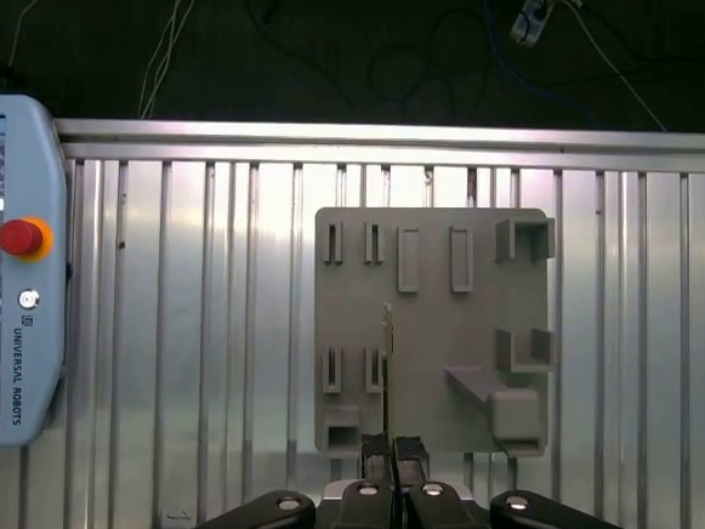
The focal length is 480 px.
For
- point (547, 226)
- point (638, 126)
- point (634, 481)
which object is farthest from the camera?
point (638, 126)

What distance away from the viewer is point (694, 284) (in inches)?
17.14

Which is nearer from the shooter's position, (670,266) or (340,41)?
(670,266)

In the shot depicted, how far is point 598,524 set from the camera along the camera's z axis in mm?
96

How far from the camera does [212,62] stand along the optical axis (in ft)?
4.227

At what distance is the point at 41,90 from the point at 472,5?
1.175 m

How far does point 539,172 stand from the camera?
44.0 cm

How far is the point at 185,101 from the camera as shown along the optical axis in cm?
128.1

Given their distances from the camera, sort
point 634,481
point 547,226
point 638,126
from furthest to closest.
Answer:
point 638,126
point 634,481
point 547,226

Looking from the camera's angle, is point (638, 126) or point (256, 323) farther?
point (638, 126)

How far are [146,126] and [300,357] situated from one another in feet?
0.828

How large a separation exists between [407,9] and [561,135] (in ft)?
3.371

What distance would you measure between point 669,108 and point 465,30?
590mm

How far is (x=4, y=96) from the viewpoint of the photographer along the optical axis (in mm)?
409

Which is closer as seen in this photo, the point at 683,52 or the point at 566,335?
the point at 566,335

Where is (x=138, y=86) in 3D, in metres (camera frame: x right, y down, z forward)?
(-0.568, -0.472, 1.285)

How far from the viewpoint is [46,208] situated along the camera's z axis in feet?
1.323

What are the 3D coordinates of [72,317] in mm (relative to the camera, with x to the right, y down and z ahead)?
(-254, 48, 435)

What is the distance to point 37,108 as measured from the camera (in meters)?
0.411

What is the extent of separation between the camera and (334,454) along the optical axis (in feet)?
1.258

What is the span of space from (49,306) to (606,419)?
495 mm

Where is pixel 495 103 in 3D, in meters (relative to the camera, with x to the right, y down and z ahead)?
(0.382, -0.429, 1.281)

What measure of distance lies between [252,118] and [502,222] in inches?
39.94
